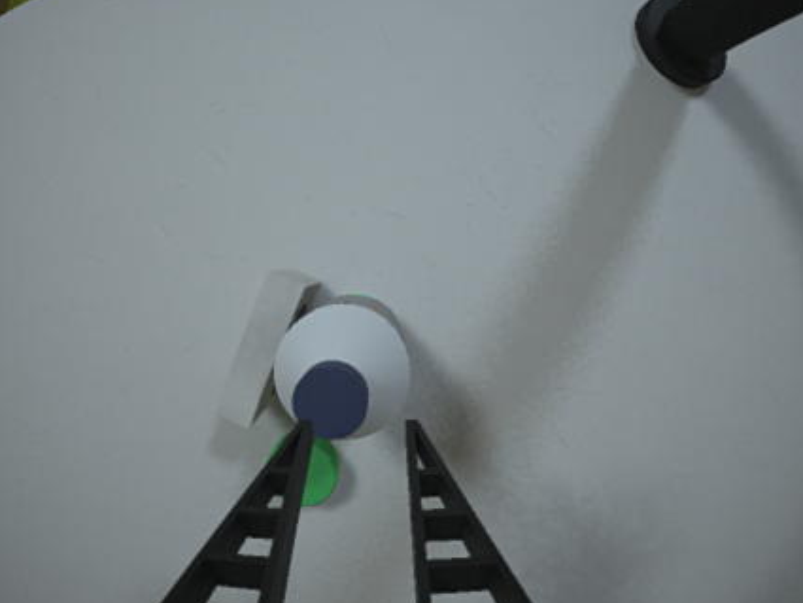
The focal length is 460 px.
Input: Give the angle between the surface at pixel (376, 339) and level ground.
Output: 56 degrees.
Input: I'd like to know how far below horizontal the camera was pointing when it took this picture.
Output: 85 degrees.
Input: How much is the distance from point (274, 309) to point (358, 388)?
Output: 4.0in.
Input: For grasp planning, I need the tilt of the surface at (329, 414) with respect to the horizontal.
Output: 0 degrees.
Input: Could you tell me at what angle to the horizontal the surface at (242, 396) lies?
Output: 0 degrees.
